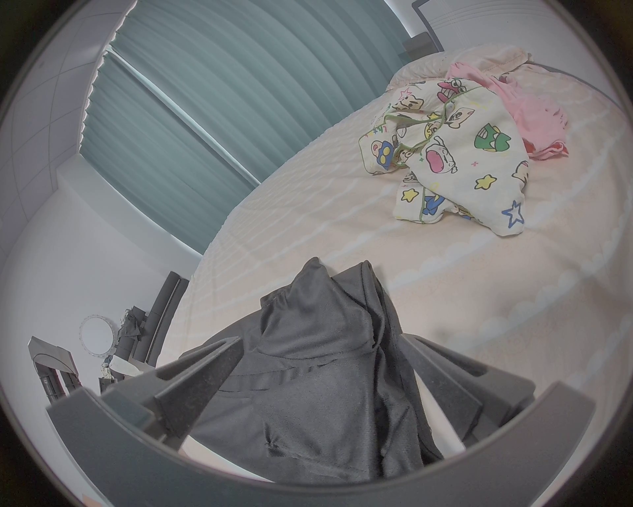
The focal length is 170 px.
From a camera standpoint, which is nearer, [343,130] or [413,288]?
[413,288]

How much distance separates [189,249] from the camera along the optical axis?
2.173 m

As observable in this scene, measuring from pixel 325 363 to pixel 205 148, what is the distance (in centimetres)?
188.1

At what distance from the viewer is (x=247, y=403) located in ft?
0.571

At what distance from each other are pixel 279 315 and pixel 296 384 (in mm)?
100

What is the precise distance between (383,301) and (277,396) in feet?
0.518

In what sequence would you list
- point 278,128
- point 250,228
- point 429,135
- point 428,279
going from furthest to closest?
point 278,128, point 250,228, point 429,135, point 428,279

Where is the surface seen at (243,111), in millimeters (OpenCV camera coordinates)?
(-610, -1191, 1102)

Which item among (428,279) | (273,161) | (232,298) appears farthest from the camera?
(273,161)

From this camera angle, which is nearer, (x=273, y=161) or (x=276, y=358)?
(x=276, y=358)

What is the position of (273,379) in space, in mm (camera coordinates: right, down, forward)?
(-52, 153, 177)

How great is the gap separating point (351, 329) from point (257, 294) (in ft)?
0.781

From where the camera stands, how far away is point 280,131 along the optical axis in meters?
1.249

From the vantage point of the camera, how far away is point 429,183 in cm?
17.4

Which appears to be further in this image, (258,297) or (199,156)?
(199,156)

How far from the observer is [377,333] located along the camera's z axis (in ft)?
0.459

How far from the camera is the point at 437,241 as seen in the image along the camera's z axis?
15.9 centimetres

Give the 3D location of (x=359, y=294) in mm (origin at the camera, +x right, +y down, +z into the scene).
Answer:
(42, 40, 163)

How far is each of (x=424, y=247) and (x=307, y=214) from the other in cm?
27.3

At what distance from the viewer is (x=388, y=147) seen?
0.240 m

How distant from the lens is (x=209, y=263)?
824 mm

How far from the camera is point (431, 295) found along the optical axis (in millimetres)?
138

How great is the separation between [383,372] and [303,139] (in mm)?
1615
